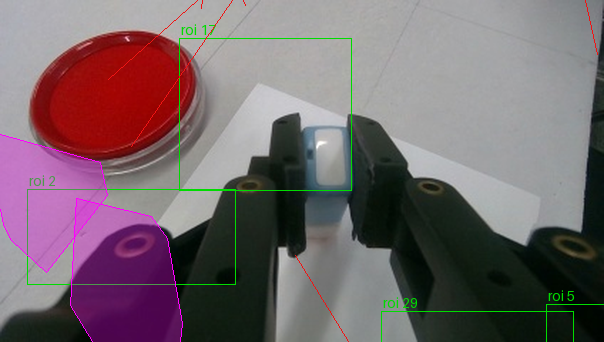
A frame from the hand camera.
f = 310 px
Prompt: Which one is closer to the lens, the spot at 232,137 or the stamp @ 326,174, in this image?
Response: The stamp @ 326,174 is the nearer one.

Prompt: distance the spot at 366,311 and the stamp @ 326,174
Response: Estimated: 5.8 cm.

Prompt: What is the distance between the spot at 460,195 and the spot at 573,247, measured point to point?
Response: Roughly 2.3 cm in a straight line.

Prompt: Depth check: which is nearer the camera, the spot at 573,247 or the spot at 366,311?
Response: The spot at 573,247, by the look of it.

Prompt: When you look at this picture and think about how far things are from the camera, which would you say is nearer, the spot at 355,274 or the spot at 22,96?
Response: The closer one is the spot at 355,274.

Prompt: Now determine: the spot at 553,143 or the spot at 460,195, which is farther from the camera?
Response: The spot at 553,143.

